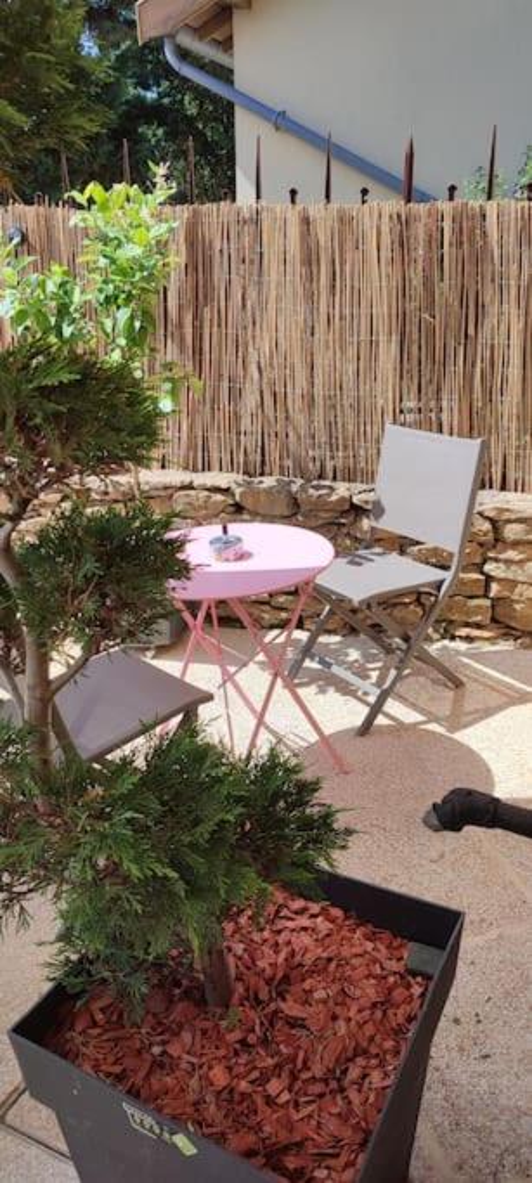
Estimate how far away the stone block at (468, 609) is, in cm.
393.6
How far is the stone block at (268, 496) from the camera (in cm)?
393.6
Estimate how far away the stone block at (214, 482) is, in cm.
401.4
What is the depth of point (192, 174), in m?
3.822
